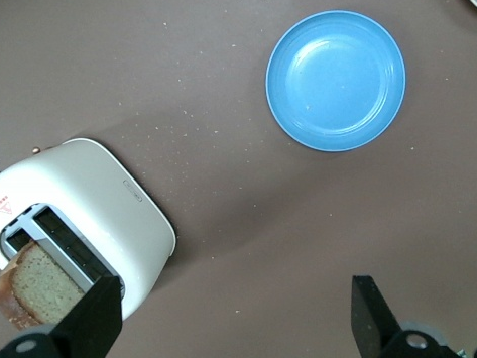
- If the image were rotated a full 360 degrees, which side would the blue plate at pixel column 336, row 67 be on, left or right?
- Right.
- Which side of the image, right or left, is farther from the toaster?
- Right.
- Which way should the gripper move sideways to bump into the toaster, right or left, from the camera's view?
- Left.
